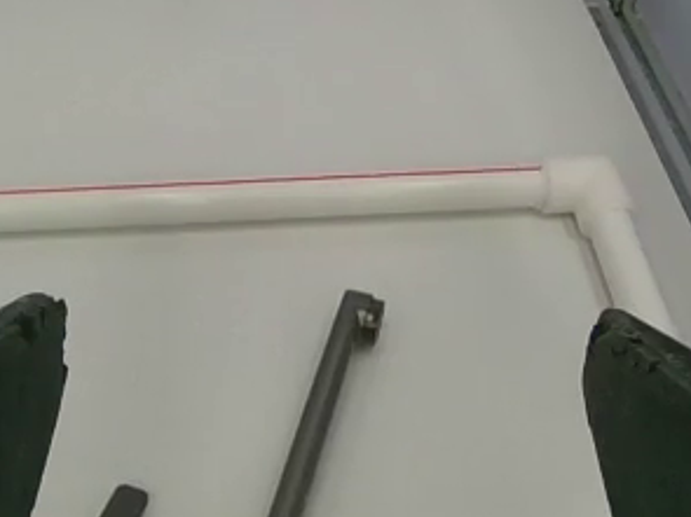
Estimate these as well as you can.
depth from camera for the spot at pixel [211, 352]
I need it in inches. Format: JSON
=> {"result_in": 18}
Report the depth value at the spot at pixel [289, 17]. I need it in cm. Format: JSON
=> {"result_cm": 65}
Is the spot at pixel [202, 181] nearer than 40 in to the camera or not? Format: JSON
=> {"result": true}
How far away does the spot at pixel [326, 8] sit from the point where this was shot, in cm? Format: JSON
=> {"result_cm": 66}
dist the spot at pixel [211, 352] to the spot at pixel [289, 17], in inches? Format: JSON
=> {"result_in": 11}
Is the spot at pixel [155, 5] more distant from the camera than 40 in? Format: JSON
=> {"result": false}
